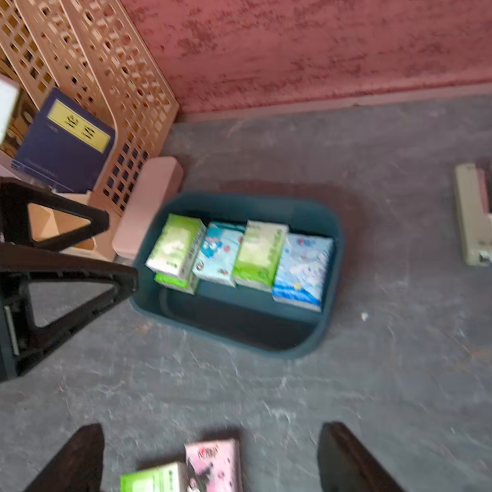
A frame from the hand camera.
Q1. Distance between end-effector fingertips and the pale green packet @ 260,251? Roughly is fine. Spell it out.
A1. thirty-two centimetres

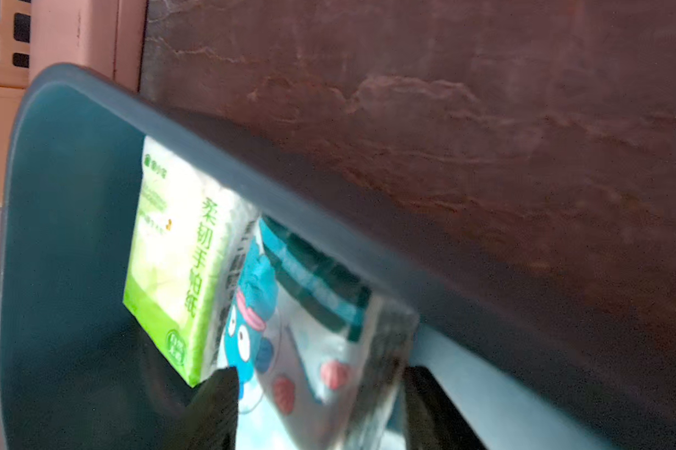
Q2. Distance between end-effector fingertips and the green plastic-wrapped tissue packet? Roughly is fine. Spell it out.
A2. six centimetres

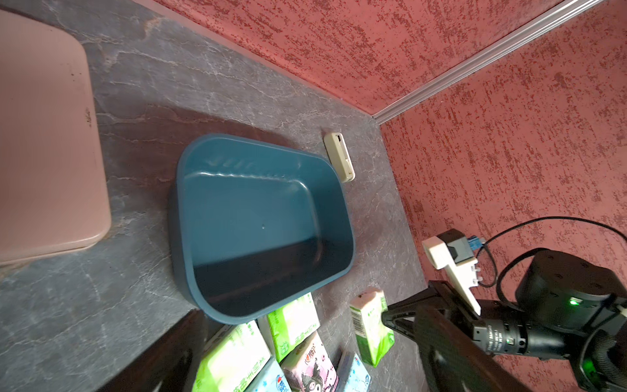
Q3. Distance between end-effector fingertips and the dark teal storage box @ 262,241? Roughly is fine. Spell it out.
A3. twenty centimetres

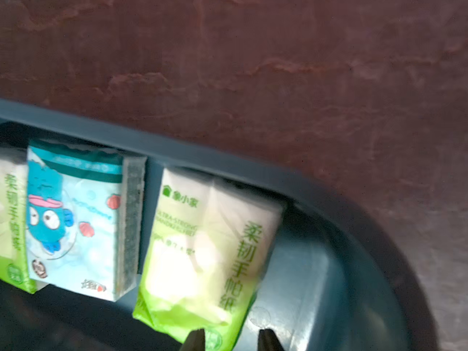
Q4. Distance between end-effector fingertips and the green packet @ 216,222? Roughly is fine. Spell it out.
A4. four centimetres

